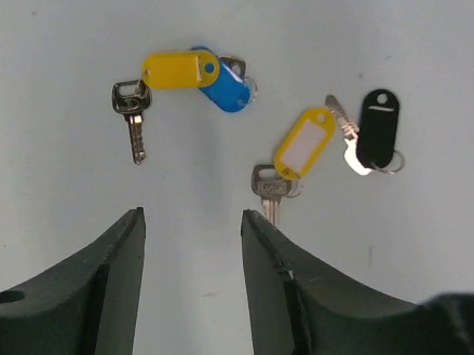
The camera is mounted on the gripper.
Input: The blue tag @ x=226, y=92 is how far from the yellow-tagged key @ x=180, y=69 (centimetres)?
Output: They're about 3.2 cm apart.
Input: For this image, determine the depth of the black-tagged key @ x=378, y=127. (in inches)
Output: I'd estimate 10.4 in.
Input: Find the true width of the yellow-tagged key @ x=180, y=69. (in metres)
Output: About 0.023 m, judging by the image.
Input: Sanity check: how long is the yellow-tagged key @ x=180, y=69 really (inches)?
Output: Looks like 1.9 in.
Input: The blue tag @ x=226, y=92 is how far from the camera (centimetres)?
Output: About 26.5 cm from the camera.
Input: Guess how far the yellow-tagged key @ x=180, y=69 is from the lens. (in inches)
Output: 10.1 in from the camera.
